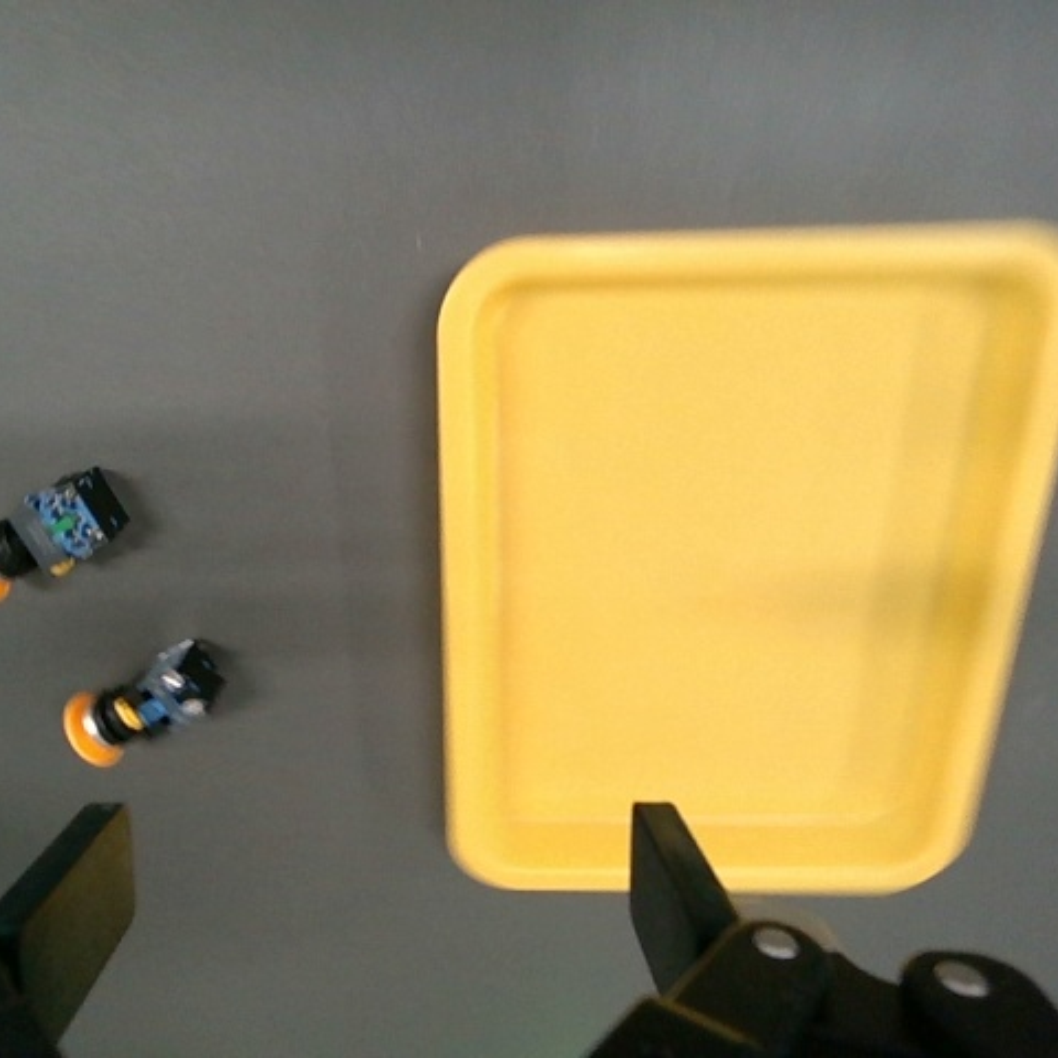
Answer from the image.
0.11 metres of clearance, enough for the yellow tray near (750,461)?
No
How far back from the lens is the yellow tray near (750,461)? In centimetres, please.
The camera is 39.6 centimetres from the yellow tray near (750,461).
